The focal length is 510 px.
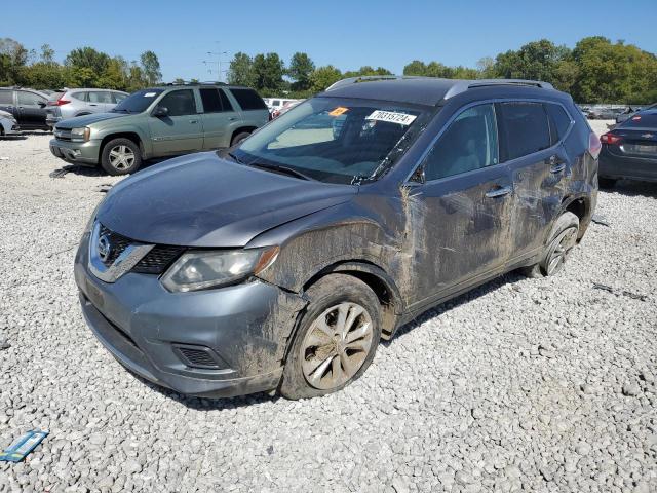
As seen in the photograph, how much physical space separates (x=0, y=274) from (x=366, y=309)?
357 centimetres

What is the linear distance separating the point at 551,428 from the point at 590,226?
4823 millimetres

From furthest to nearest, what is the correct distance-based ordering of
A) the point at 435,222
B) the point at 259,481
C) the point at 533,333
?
the point at 533,333
the point at 435,222
the point at 259,481

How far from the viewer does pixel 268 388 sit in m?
2.69

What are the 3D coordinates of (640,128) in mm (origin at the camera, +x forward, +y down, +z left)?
(8750, -2024, -5365)

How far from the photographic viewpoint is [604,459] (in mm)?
2662

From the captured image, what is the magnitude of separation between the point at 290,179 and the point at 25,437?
1996 millimetres

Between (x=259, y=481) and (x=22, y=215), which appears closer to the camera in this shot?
(x=259, y=481)

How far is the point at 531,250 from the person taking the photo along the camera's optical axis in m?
4.34

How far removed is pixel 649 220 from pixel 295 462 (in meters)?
7.06

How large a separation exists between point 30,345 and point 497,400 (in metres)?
3.08

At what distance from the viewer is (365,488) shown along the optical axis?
241cm

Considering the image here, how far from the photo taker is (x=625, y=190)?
31.8 ft

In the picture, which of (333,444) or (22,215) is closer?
(333,444)

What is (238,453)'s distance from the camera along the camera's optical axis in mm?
2584

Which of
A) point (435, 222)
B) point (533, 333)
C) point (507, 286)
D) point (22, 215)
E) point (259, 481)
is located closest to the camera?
point (259, 481)

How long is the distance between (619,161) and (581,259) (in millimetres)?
4229

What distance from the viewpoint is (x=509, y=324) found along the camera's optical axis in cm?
408

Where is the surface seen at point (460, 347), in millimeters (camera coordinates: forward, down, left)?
(3676, 731, -954)

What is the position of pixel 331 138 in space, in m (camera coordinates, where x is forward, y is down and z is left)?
(3.77, -0.80, -0.02)

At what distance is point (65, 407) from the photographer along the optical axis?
112 inches

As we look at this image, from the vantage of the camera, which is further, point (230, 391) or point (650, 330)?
point (650, 330)

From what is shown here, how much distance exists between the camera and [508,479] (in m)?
2.51
